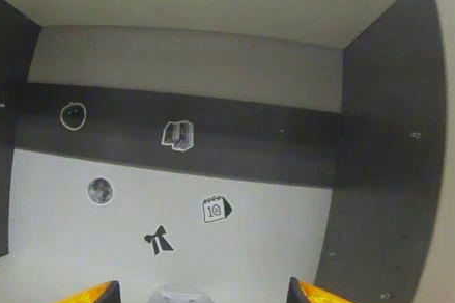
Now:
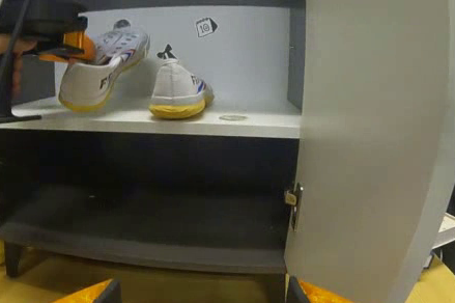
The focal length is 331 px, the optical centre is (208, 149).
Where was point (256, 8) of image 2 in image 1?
[286, 187]
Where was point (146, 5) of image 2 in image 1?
[137, 164]
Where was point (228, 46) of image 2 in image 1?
[241, 240]
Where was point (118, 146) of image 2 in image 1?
out of view
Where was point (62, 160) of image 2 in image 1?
out of view
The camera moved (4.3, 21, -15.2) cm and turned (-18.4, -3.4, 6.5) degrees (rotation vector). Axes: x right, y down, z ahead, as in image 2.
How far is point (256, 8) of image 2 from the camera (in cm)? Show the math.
Match in image 1: (286, 187)
Lens distortion: too large to triangulate
Depth ~ 57.7 cm
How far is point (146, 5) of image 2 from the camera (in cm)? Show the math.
Match in image 1: (137, 164)
Lens distortion: too large to triangulate
Depth ~ 58.9 cm
